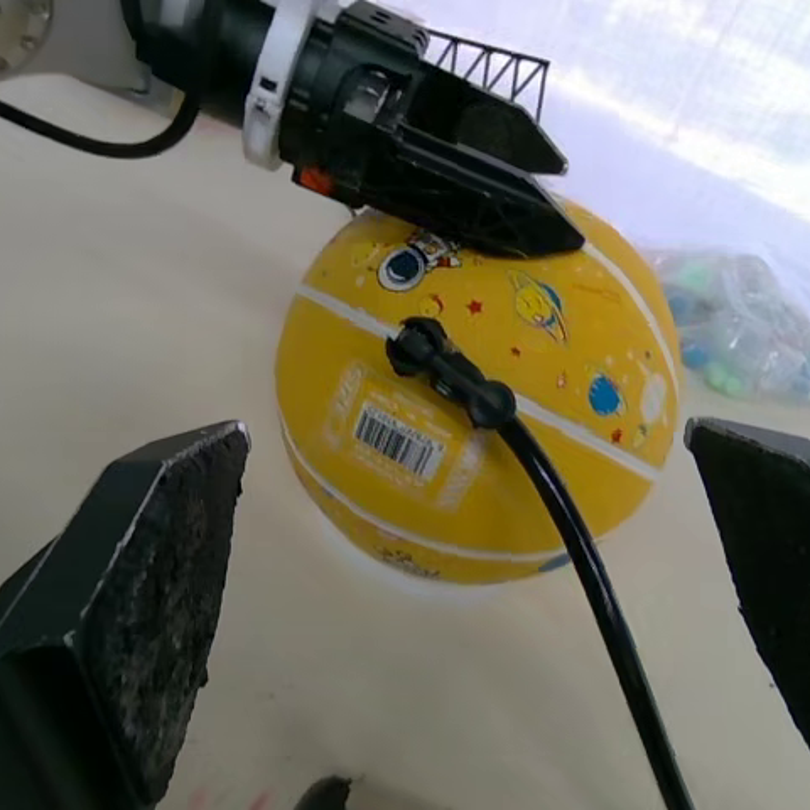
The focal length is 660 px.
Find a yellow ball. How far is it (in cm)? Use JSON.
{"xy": [421, 488], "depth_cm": 22.9}
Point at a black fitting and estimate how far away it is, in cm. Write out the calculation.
Pixel: (421, 353)
Edge pixels: (400, 331), (502, 425)
Apparent size = sqrt((502 - 400)**2 + (425 - 331)**2) = 139 px
True size ~ 4.1 cm
Distance from the camera = focal length * true size / apparent size = 660 * 4.1 / 139 = 19.5 cm
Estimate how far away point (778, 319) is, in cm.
54.6
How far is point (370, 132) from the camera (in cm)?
20.0
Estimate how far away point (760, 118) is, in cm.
65.6
